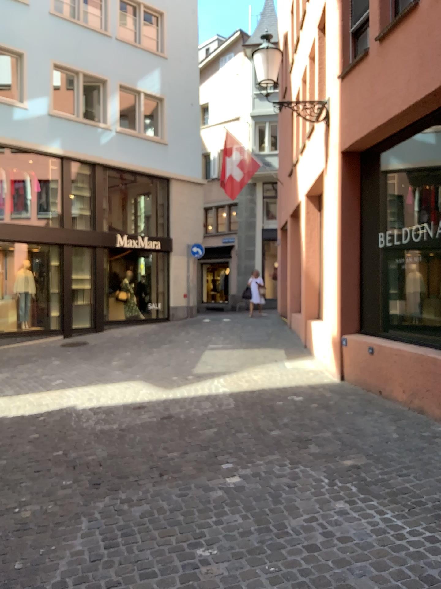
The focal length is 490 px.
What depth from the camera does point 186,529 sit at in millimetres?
2965

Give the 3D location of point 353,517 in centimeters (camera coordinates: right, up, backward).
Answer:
(80, -136, -298)

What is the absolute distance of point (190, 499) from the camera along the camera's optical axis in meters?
3.38

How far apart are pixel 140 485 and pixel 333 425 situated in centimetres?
205

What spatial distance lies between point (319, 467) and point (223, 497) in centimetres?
86

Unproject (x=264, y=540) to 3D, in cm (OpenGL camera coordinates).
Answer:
(24, -139, -277)

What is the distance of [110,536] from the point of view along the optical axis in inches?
117

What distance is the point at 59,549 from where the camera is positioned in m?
2.85

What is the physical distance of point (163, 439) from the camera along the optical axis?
4762 millimetres

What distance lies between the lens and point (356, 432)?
4566mm

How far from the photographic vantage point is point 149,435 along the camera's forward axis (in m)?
4.93

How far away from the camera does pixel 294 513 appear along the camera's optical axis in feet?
10.1

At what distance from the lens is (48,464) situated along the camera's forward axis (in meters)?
4.28

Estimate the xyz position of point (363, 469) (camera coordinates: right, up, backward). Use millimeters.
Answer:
(1065, -1327, -3713)
